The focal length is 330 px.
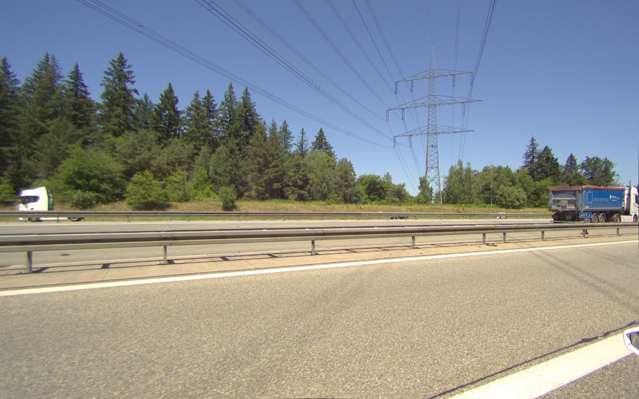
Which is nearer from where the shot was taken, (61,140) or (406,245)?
(406,245)

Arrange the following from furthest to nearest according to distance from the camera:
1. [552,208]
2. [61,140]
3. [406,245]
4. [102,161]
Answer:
[61,140]
[102,161]
[552,208]
[406,245]

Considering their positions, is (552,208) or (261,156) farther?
(261,156)

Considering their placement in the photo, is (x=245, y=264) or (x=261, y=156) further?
(x=261, y=156)

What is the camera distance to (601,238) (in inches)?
606

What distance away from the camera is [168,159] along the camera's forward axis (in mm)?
74626

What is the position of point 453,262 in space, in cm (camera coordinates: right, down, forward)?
(348, 154, 870)

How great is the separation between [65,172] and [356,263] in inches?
2412

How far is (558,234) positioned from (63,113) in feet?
288

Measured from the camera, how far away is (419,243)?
12.8 meters

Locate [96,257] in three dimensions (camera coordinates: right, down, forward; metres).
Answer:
(-6.09, 1.46, 8.87)

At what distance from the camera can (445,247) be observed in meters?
11.4

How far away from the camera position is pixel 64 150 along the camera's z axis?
63.9 m

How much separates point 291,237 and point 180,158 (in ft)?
247

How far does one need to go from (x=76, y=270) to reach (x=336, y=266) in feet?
18.8

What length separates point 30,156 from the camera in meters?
65.4

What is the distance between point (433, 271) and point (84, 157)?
6197 cm

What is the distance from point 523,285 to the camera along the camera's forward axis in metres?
6.27

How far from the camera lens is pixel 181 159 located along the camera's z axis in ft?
252

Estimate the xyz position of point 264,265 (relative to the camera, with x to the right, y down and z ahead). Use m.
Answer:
(-1.36, 1.47, 7.82)

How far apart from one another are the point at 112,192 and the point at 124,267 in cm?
5706

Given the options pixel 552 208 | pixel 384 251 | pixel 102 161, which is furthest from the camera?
pixel 102 161

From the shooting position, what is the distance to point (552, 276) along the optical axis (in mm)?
7173
